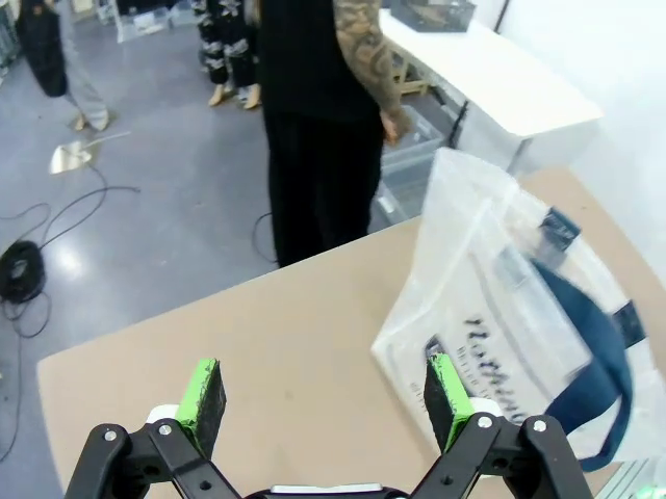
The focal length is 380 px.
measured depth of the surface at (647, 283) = 24 in
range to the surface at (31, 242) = 61 in
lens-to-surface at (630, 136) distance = 39 in
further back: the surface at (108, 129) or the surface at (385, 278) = the surface at (108, 129)
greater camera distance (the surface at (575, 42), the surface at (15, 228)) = the surface at (15, 228)
